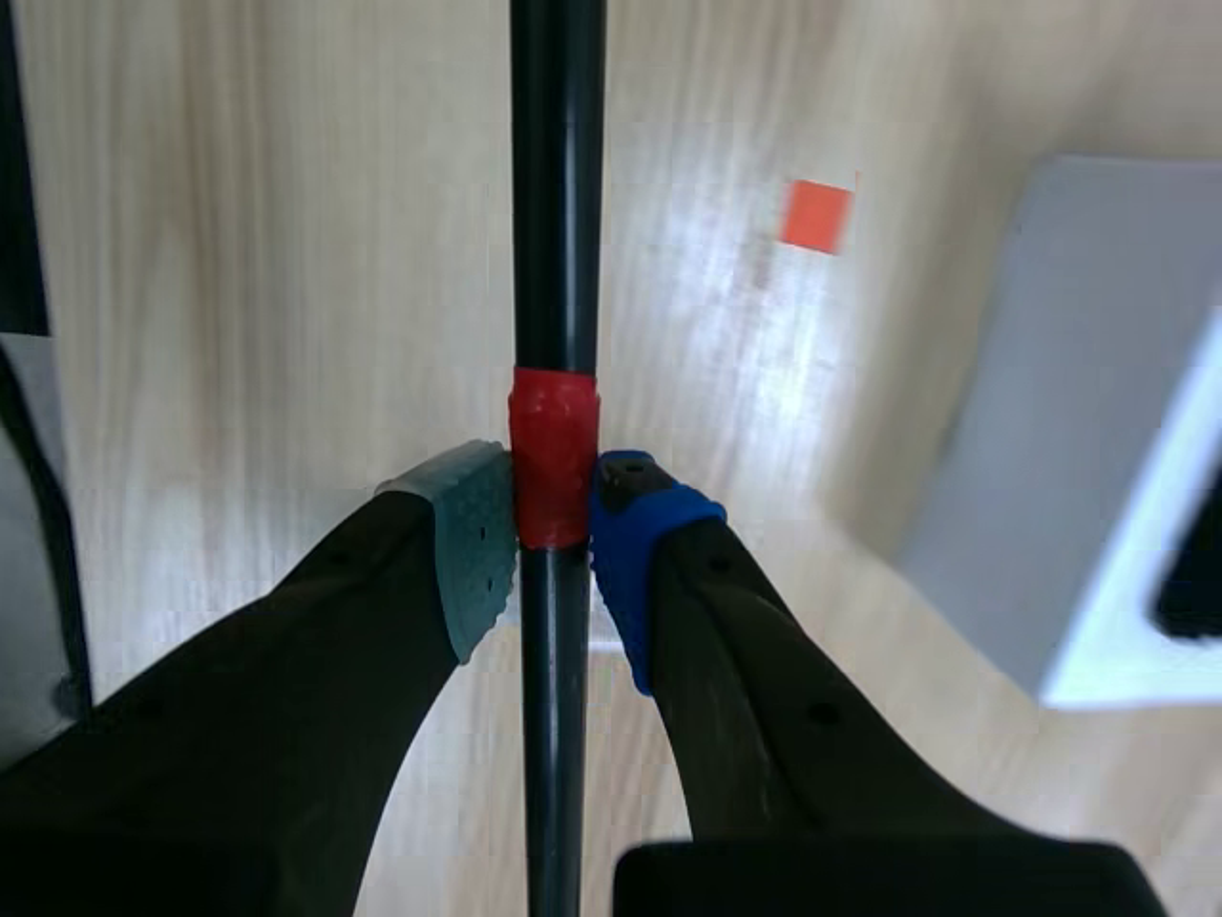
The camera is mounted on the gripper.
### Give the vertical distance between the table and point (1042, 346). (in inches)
Its height is 1.1 in.

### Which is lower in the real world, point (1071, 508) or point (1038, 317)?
It's point (1038, 317).

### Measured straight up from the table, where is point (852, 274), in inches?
It's 0.0 in up.

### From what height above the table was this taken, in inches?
The camera is at 8.7 in.

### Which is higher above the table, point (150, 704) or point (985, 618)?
It's point (150, 704).

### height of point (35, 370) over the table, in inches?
Its height is 0.0 in.

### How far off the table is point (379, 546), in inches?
It's 5.6 in up.

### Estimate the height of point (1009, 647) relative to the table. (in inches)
It's 2.4 in up.

